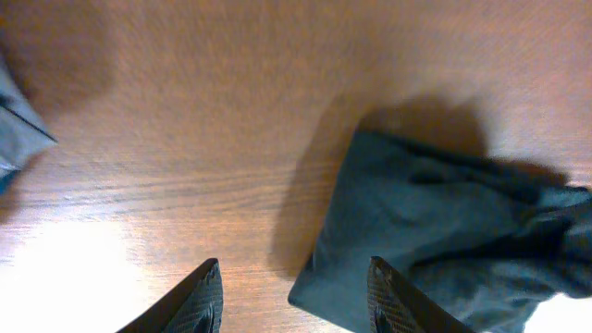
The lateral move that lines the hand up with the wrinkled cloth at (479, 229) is 13 cm right.
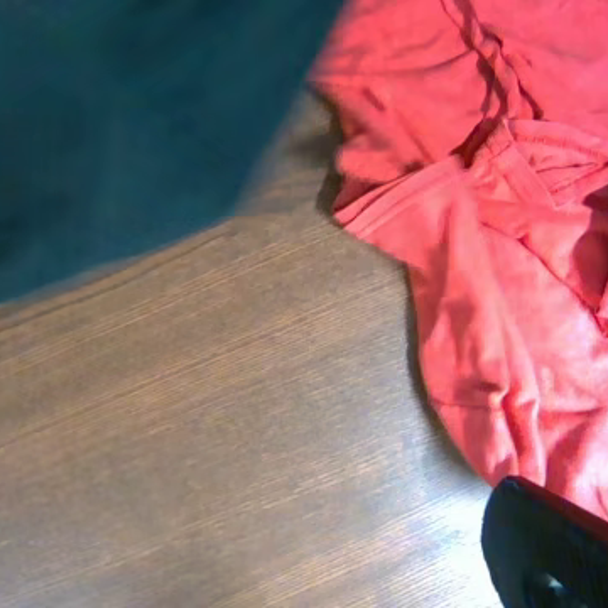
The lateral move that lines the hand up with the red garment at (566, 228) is 21 cm right.
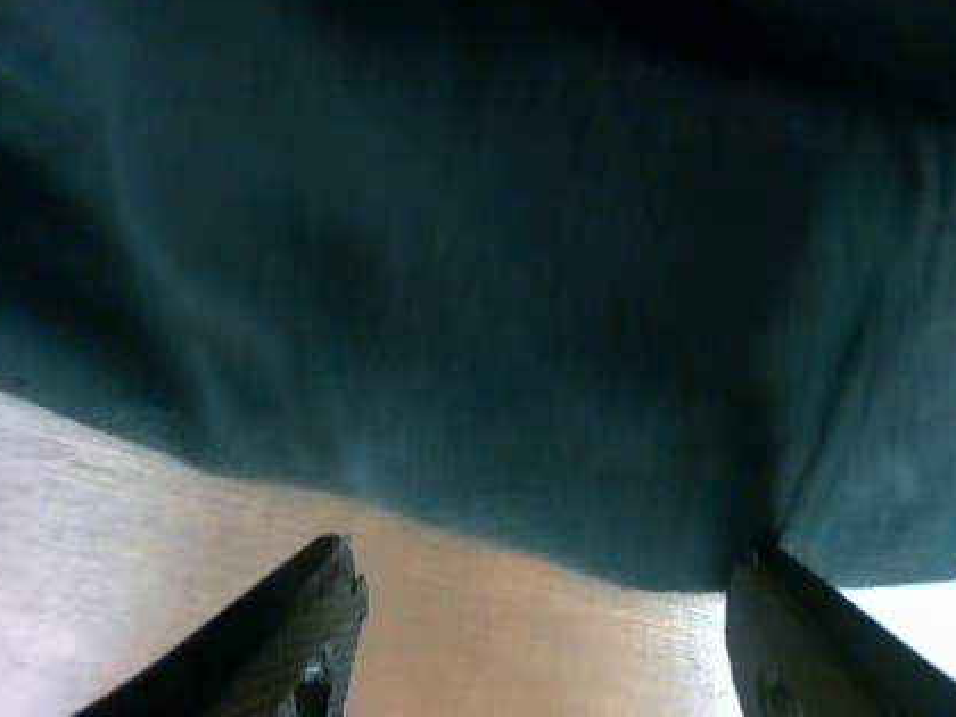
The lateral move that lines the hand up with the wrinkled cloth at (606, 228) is 1 cm right.
